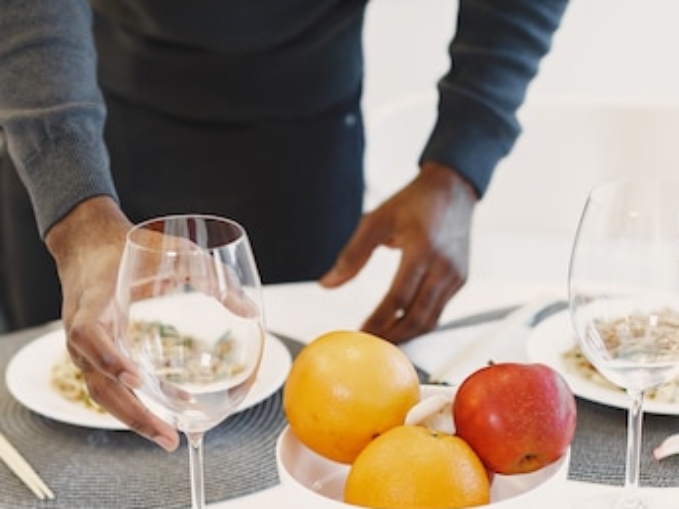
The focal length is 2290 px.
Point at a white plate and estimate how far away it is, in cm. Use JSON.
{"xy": [79, 415], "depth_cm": 162.2}
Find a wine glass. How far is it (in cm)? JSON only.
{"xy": [194, 365], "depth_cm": 137.5}
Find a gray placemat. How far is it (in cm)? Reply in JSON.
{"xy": [66, 446], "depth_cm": 161.7}
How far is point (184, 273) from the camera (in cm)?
135.8
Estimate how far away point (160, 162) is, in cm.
221.0
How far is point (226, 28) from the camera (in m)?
2.108
